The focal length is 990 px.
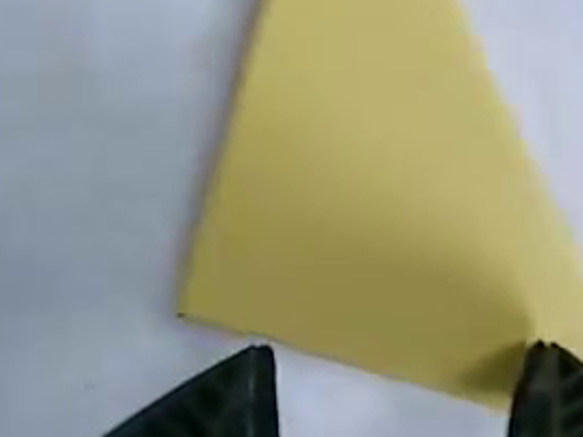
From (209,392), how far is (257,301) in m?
0.031

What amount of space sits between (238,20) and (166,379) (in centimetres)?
5.7

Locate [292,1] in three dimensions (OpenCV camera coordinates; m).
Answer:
(0.000, -0.030, 0.135)

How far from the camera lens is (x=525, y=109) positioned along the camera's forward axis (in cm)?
14.0

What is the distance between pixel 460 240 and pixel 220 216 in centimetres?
3.6

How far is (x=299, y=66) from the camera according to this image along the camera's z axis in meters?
0.138

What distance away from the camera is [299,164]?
14.3 cm

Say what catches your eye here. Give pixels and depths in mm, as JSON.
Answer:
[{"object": "yellow triangle", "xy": [381, 133], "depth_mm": 141}]

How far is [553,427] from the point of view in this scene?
0.112m

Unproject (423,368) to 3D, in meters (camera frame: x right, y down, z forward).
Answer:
(0.020, 0.023, 0.153)

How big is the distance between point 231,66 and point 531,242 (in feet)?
0.167

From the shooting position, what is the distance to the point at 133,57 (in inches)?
5.50

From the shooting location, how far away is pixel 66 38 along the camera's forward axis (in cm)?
13.9

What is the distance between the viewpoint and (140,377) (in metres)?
0.156

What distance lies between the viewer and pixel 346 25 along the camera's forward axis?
0.136m
